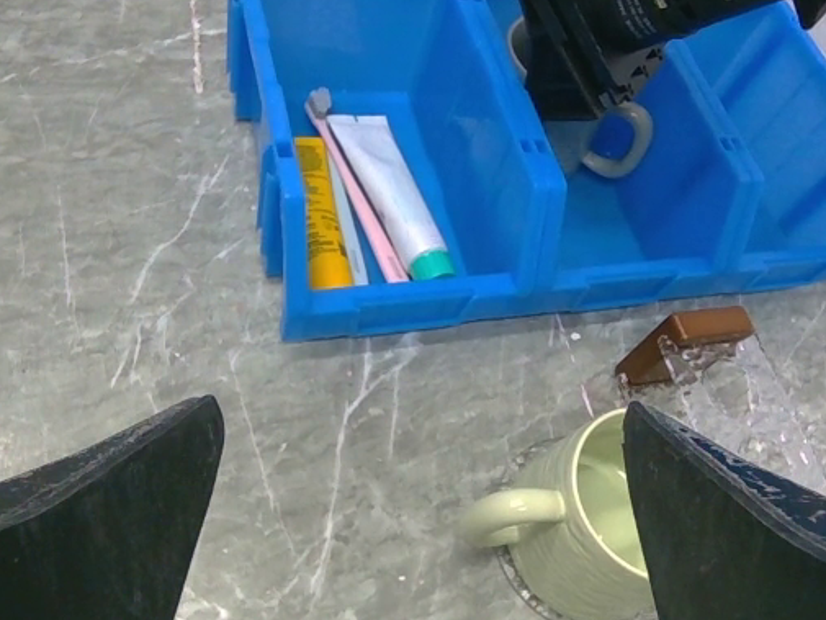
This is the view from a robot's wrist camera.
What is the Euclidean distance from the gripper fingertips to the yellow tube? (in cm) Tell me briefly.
29.4 cm.
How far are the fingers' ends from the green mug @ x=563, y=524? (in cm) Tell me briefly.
Around 21.8 cm, I'd say.
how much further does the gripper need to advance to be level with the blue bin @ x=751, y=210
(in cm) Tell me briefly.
28.4 cm.
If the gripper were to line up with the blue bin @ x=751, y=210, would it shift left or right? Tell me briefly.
Right, as far as I can tell.
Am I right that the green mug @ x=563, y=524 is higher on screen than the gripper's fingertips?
No.
